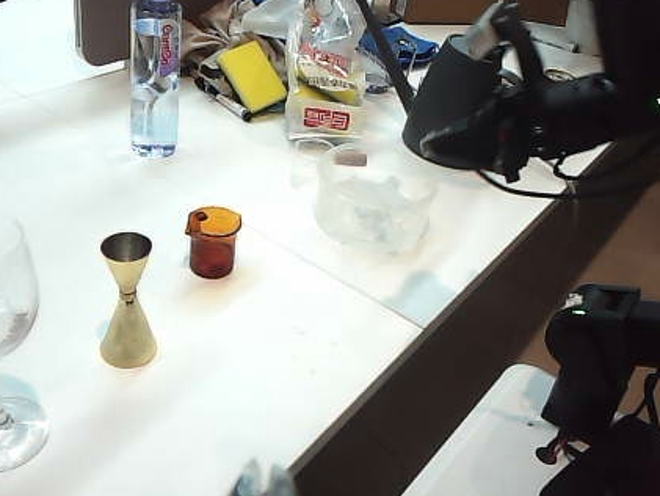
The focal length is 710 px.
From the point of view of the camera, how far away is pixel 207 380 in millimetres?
678

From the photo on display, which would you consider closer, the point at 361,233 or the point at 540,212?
the point at 361,233

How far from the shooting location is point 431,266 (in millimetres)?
875

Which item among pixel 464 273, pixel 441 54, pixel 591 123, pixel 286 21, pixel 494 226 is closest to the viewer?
pixel 591 123

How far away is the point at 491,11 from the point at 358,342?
0.360 meters

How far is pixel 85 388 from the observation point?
64.9cm

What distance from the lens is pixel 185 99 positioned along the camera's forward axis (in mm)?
1137

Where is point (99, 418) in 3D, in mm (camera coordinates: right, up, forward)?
(-200, -147, 627)

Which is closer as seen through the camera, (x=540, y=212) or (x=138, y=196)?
(x=138, y=196)

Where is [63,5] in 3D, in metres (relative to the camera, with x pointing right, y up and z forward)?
(-0.519, 0.472, 1.374)

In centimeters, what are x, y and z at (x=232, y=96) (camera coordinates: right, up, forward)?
(-15.6, 24.3, 113.4)

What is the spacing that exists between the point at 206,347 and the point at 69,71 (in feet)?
2.157

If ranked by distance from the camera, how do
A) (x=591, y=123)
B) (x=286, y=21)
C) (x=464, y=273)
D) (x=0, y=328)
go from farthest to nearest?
(x=286, y=21)
(x=464, y=273)
(x=591, y=123)
(x=0, y=328)

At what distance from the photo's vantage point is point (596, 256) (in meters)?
2.372

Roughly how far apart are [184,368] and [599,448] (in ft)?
1.303

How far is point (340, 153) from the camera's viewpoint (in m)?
0.966

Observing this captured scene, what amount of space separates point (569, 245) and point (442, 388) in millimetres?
1014

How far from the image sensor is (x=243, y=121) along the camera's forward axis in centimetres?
110.6

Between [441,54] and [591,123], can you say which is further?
[441,54]

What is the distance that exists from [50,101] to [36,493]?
675mm

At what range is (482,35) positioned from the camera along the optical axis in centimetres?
54.9

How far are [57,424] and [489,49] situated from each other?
0.474 meters

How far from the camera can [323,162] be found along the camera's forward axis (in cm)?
93.8
